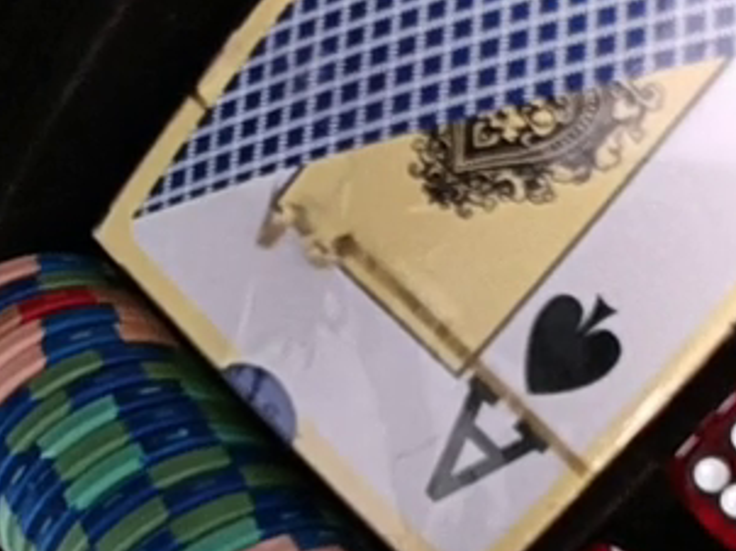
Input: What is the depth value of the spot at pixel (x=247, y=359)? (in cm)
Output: 9.4
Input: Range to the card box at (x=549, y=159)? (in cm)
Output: 8.3
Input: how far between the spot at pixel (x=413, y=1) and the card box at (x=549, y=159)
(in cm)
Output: 2.3
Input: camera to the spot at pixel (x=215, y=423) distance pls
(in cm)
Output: 10.1
